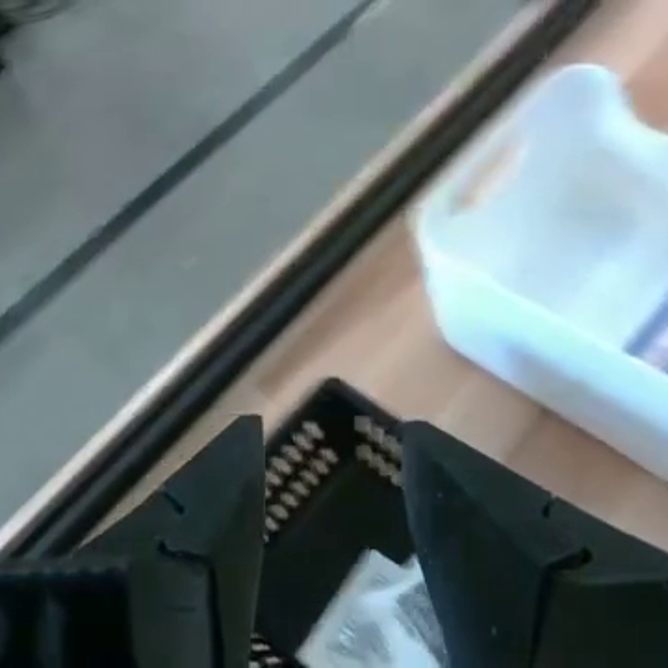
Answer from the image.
Side of the gripper the white packet @ (372, 603) is on (as seen in the image): right
best vertical move in the frame to get away from the white packet @ (372, 603): up
